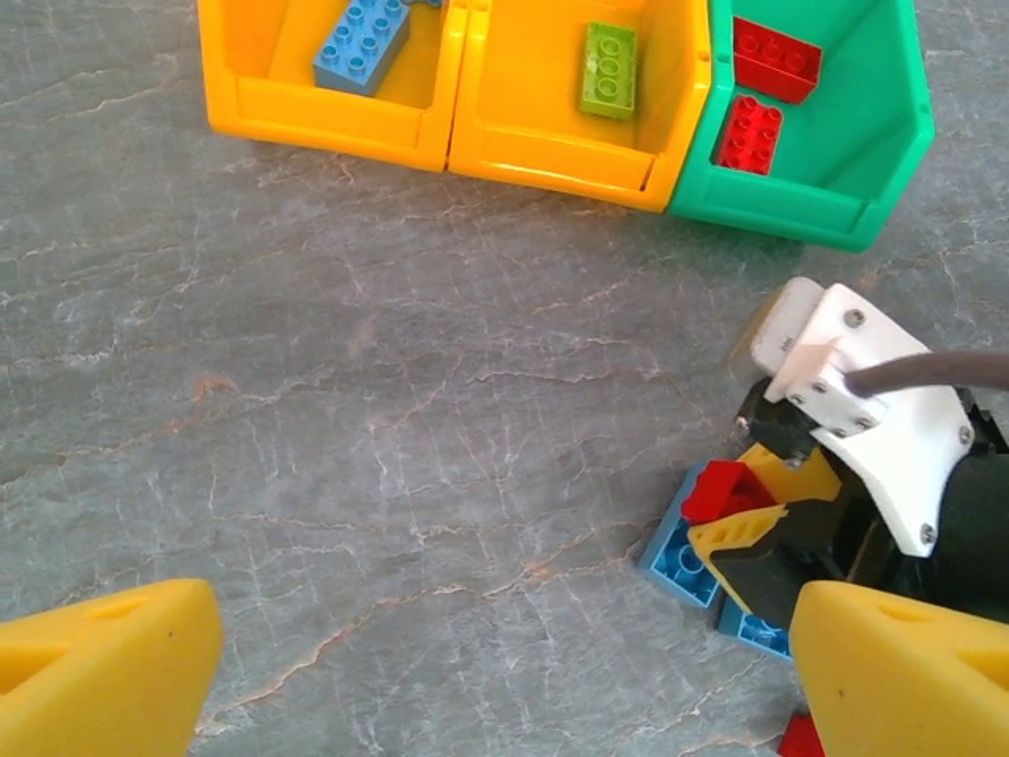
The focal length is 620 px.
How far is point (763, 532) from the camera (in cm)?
22.5
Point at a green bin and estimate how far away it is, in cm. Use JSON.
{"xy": [789, 213], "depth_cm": 33.7}
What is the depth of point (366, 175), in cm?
34.6
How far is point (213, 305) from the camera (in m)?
0.31
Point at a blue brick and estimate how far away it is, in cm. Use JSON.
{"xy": [363, 40], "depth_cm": 34.1}
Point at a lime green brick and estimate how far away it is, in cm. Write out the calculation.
Pixel: (609, 68)
Edge pixels: (581, 68), (636, 72)
Apparent size = √((636 − 581)² + (72 − 68)²) = 55 px
Actual size ≈ 3.5 cm
Distance = focal length × actual size ÷ apparent size = 620 × 3.5 ÷ 55 = 39.5 cm
